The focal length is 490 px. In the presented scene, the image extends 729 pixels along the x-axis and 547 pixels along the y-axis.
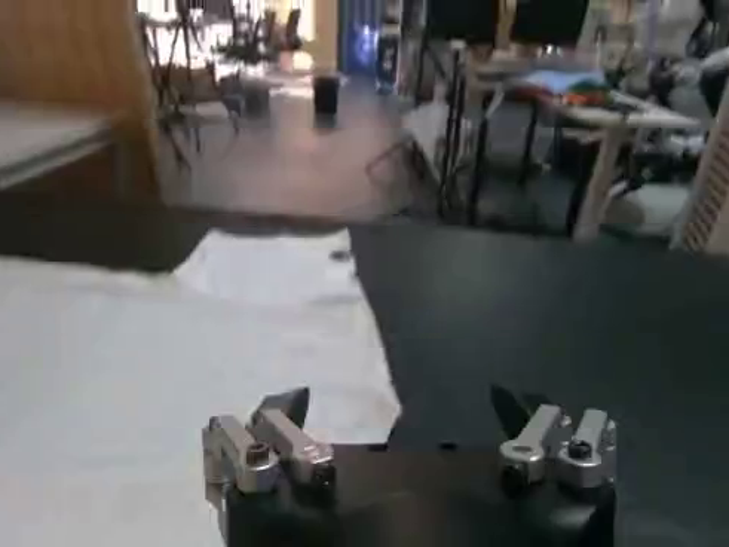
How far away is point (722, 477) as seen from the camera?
1.027ft

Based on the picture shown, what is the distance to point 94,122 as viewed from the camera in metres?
1.179

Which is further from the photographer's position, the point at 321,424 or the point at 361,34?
the point at 361,34

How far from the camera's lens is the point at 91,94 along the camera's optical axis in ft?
4.410

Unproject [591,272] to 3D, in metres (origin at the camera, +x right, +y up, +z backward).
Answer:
(0.271, 0.001, -0.568)

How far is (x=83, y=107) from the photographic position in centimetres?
133.3

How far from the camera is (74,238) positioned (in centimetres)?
61.5

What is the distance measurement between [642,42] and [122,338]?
2.896m

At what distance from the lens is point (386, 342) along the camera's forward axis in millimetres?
440

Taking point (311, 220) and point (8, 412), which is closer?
point (8, 412)

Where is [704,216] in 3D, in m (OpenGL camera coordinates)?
(0.834, 0.140, -1.152)

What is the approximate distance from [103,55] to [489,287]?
1.268 metres

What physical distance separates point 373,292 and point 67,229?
0.420 m

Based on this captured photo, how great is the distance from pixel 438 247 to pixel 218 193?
277.5cm

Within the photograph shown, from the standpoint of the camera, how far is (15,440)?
0.329 m

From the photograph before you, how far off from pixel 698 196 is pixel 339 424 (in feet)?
4.203

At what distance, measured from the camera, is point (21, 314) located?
462mm

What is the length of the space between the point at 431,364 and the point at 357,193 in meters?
2.876

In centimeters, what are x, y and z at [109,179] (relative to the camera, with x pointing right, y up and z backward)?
(-66.8, 24.6, -128.3)

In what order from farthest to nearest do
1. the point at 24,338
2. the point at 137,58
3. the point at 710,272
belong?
the point at 137,58 → the point at 710,272 → the point at 24,338

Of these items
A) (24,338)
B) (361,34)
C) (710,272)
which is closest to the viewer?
(24,338)

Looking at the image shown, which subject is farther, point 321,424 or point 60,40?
point 60,40

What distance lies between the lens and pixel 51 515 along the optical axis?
0.922 feet
